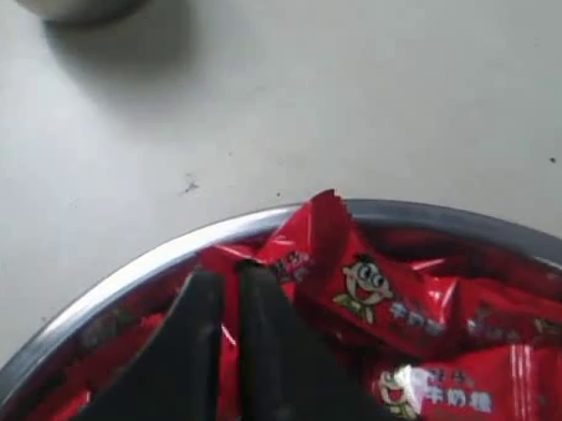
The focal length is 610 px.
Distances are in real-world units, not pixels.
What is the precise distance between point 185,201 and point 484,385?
0.379 ft

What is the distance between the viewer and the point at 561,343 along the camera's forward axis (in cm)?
16.3

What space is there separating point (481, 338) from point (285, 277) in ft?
0.165

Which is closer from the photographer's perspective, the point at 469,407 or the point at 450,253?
the point at 469,407

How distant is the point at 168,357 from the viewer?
0.280ft

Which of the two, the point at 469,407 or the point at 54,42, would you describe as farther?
the point at 54,42

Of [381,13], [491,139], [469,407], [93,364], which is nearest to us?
[469,407]

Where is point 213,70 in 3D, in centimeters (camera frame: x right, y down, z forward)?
(-2.7, -5.7, 24.3)

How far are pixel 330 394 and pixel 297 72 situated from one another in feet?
0.579

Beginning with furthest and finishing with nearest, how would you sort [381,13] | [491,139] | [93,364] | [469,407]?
[381,13] → [491,139] → [93,364] → [469,407]

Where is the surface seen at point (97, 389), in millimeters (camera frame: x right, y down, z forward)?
(-50, 48, 170)

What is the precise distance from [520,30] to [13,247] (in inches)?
8.05

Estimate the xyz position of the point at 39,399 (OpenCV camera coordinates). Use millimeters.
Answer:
(-65, 51, 168)

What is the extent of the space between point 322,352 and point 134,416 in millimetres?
29

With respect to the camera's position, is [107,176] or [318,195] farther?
[107,176]

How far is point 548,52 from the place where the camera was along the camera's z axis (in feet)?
0.742

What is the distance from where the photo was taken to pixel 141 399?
75mm

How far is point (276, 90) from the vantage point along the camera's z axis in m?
0.235

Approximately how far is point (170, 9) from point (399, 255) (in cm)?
15.5

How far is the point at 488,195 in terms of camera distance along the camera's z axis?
0.208 m

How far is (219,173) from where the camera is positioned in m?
0.224

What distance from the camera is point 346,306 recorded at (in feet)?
0.509

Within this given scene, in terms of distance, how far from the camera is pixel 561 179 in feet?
0.679
